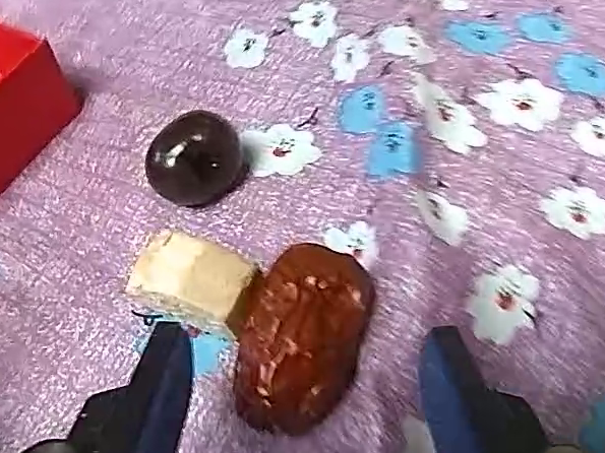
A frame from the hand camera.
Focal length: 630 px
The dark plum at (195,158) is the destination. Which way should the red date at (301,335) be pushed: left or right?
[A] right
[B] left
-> B
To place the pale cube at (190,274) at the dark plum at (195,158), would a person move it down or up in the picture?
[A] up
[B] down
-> A
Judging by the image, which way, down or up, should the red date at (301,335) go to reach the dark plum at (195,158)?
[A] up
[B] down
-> A
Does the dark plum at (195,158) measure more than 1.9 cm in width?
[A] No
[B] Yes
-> B
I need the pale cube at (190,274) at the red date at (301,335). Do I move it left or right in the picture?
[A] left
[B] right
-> B
